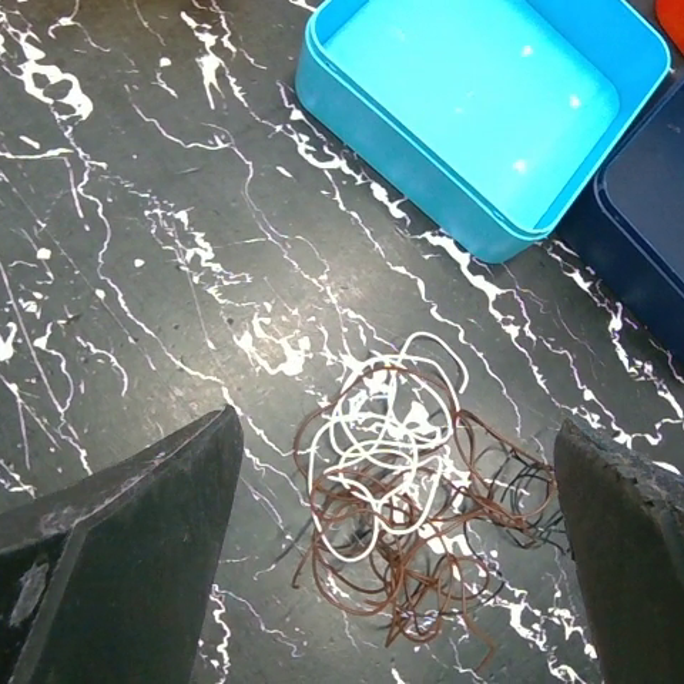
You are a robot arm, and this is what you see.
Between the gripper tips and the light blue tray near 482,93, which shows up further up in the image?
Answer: The light blue tray near 482,93
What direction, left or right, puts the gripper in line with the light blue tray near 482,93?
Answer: Right
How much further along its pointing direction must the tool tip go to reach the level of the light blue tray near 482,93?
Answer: Approx. 32.6 cm
